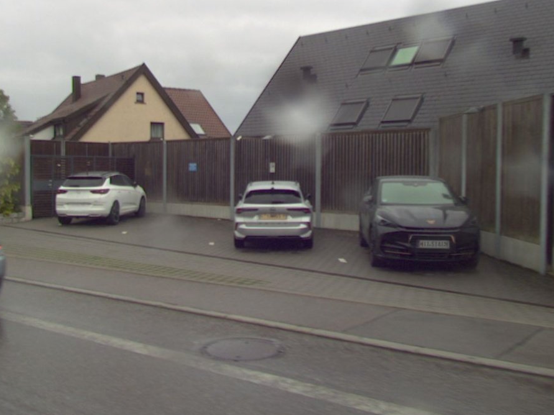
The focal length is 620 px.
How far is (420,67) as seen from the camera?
2787cm

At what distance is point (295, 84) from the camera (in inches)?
1274

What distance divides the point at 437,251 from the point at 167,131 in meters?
30.9

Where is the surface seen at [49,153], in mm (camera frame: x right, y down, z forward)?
(-8586, -1993, 22698)

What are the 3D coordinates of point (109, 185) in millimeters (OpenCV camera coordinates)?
(-5201, -662, 18787)

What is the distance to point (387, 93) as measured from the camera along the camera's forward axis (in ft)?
91.0

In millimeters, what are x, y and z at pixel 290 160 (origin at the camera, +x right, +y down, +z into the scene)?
(358, -1379, 18685)

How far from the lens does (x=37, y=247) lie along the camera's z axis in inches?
249

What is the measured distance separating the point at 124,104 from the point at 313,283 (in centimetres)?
3063

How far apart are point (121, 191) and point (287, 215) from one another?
8290mm

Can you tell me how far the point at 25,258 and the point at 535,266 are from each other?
852 cm

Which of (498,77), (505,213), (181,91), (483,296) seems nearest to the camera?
(483,296)

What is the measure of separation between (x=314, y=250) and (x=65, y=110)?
110 feet

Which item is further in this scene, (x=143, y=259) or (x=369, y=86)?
(x=369, y=86)

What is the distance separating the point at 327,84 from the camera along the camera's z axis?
30920mm

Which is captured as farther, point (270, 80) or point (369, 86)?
point (270, 80)

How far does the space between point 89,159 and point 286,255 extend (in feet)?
45.2

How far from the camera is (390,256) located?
10820 mm

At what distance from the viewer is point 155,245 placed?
48.0 ft

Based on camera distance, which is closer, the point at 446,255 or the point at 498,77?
the point at 446,255

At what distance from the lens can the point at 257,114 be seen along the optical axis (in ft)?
105

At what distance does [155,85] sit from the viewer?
3858 centimetres

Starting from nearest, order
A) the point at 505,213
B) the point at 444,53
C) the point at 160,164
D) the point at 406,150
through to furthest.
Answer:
the point at 505,213 → the point at 406,150 → the point at 160,164 → the point at 444,53
